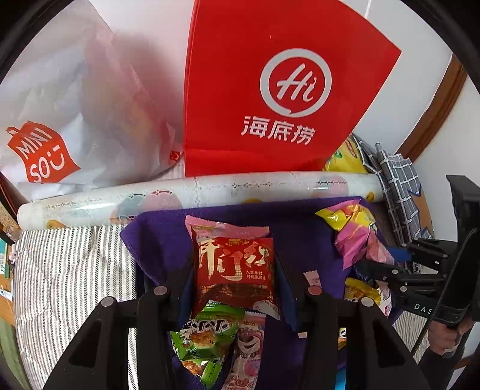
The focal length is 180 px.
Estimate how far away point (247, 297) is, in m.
0.084
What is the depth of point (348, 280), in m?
0.195
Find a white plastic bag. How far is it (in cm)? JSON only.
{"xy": [99, 148], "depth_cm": 13.2}
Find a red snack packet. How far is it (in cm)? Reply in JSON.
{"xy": [235, 268], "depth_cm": 8.8}
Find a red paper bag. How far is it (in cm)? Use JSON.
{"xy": [282, 77], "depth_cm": 14.6}
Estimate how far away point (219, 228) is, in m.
0.169
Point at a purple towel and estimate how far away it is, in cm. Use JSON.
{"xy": [157, 238], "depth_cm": 17.1}
